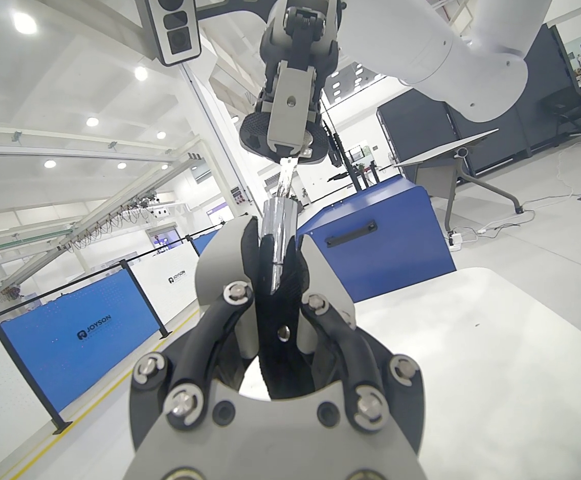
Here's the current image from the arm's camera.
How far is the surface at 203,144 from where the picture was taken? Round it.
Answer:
5.2m.
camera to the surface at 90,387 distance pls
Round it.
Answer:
2.3m.
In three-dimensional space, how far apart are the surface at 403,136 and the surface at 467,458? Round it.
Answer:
4.1m.
